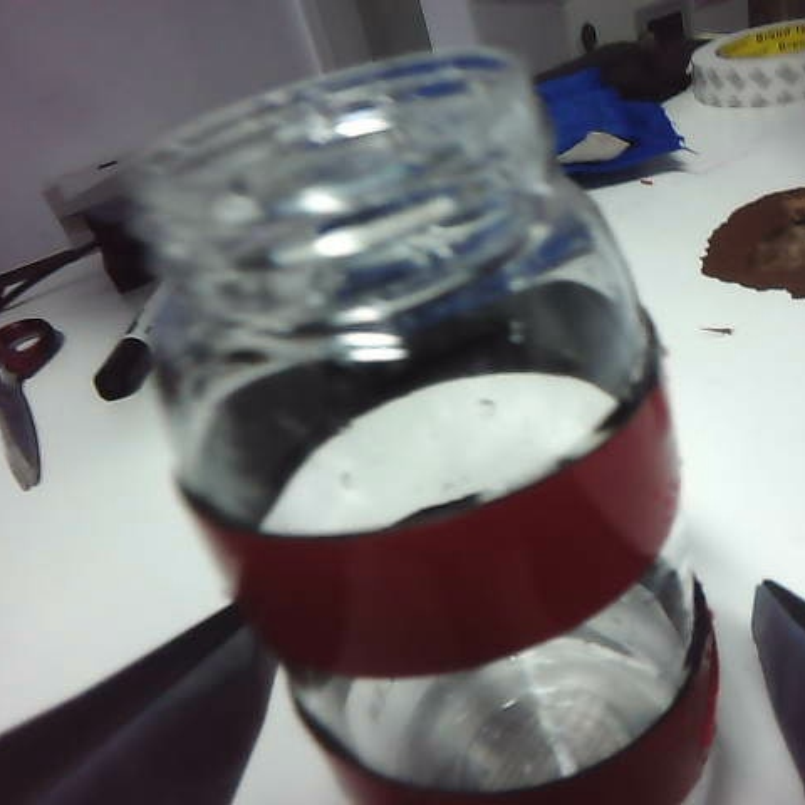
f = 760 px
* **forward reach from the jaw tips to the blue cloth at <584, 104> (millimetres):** 369
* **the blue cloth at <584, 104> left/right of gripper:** right
